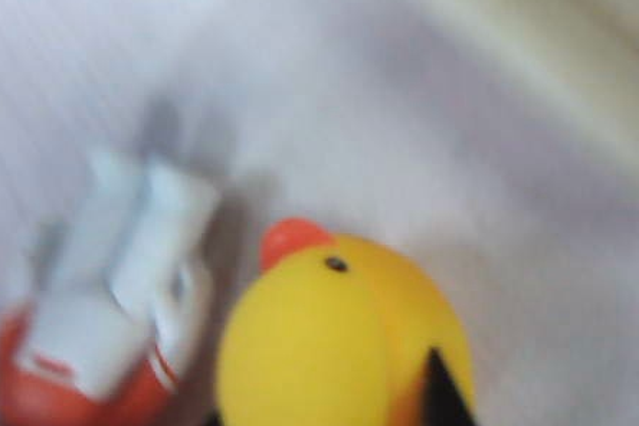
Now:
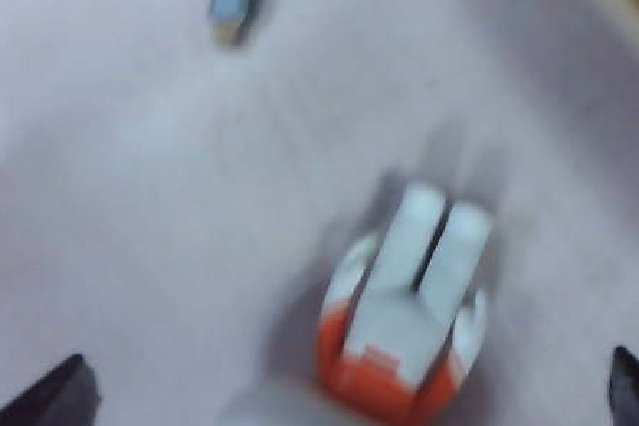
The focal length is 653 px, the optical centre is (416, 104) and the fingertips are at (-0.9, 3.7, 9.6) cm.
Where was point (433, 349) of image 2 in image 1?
[127, 345]
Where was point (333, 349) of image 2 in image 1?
[8, 357]
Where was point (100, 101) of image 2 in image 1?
out of view
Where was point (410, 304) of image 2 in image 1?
[96, 297]
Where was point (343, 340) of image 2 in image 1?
[19, 347]
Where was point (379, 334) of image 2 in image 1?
[52, 337]
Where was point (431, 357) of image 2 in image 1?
[125, 355]
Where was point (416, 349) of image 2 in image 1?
[99, 349]
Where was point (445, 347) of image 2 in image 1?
[149, 340]
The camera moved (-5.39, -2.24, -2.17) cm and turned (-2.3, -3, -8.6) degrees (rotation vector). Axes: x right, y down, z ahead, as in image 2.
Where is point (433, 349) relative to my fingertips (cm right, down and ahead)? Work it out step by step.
In image 1: (127, 345)
Lens distortion: small
Without the rotation = (127, 345) rotated by (2.3, 3, 8.6) degrees = (141, 269)
Disparity in x = 141 - 433 = -292 px
Pixels from centre = 141 - 416 = -275 px
Depth = (focal length * move right - pixels from centre * move ahead) / disparity = (653 * (-5.39) - (-275) * (-2.17)) / (-292) = (-3519.67 - 596.75) / (-292) = -4116.42 / (-292) = 14.1 cm
Right of the camera = (x - centre x) * depth / focal length = (433 - 416) * 14.1 / 653 = 0.4 cm
Down from the camera = (y - centre y) * depth / focal length = (349 - 104) * 14.1 / 653 = 5.3 cm
Offset = (right, down, depth) - fingertips = (0.4, 5.3, 14.1) - (-0.9, 3.7, 9.6) = (1.3, 1.6, 4.5) cm
If I closed now, would that point be between the fingertips? no
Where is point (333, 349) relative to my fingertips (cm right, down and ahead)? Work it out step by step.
In image 1: (8, 357)
Lens distortion: small
Without the rotation = (8, 357) rotated by (2.3, 3, 8.6) degrees = (29, 262)
Disparity in x = 29 - 333 = -304 px
Pixels from centre = 29 - 416 = -387 px
Depth = (focal length * move right - pixels from centre * move ahead) / disparity = (653 * (-5.39) - (-387) * (-2.17)) / (-304) = (-3519.67 - 839.79) / (-304) = -4359.46 / (-304) = 14.3 cm
Right of the camera = (x - centre x) * depth / focal length = (333 - 416) * 14.3 / 653 = -1.8 cm
Down from the camera = (y - centre y) * depth / focal length = (349 - 104) * 14.3 / 653 = 5.4 cm
Offset = (right, down, depth) - fingertips = (-1.8, 5.4, 14.3) - (-0.9, 3.7, 9.6) = (-0.9, 1.7, 4.7) cm
If I closed now, would that point be between the fingertips? no
